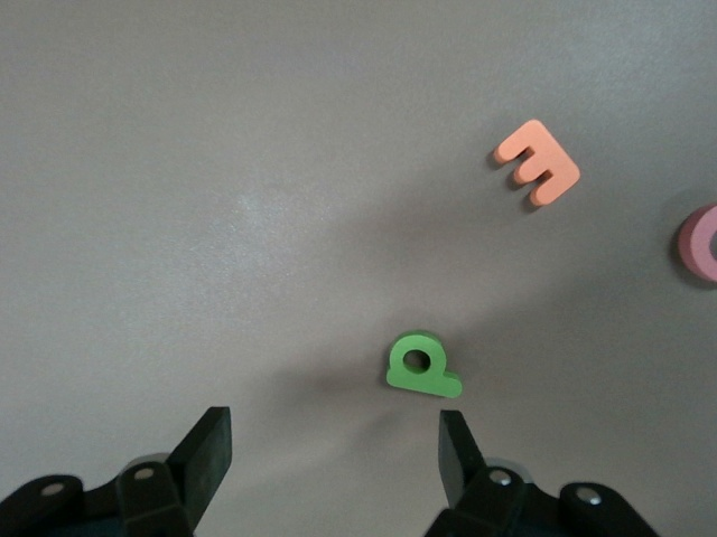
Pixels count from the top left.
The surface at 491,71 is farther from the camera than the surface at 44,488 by 78 mm.
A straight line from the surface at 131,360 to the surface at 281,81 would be 144 mm long.
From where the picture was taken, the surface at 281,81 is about 184 mm away.
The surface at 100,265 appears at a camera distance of 197 mm.
